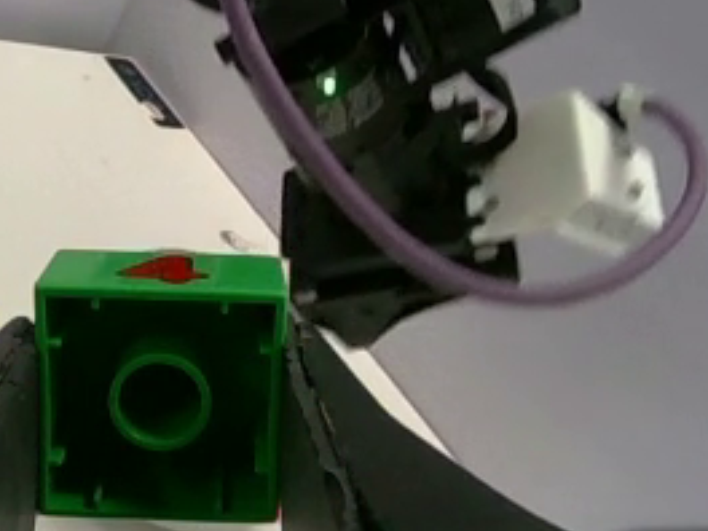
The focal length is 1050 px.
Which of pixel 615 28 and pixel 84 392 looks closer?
pixel 84 392

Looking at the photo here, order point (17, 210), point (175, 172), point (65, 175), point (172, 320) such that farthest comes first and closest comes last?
point (175, 172)
point (65, 175)
point (17, 210)
point (172, 320)

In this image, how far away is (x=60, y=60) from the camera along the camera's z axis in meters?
0.922

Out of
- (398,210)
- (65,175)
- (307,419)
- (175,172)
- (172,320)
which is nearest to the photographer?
(307,419)

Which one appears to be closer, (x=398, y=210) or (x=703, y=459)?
(x=398, y=210)

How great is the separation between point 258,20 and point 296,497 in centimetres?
25.3

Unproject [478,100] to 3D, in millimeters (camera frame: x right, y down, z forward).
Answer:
(49, -67, 433)

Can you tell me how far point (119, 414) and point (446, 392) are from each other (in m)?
0.669

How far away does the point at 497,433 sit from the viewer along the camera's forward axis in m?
0.759

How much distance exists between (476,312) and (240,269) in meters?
0.636

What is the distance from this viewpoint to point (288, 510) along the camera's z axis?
5.17 inches

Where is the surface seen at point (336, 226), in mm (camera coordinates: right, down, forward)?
(-8, -17, 452)

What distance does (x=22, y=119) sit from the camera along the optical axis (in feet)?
2.657

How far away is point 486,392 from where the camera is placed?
765 millimetres

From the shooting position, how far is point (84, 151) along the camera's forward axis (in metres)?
0.825

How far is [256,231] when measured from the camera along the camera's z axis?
2.871 ft

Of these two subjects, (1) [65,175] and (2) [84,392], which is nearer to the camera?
(2) [84,392]

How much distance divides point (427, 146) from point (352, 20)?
70 millimetres

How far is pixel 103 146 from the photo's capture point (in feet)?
2.786

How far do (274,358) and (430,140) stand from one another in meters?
0.301

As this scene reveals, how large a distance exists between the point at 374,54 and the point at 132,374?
0.870ft

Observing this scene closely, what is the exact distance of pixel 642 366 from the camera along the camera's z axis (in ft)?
2.271

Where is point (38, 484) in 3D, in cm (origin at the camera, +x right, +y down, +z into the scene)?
(-4.1, 2.8, 13.2)
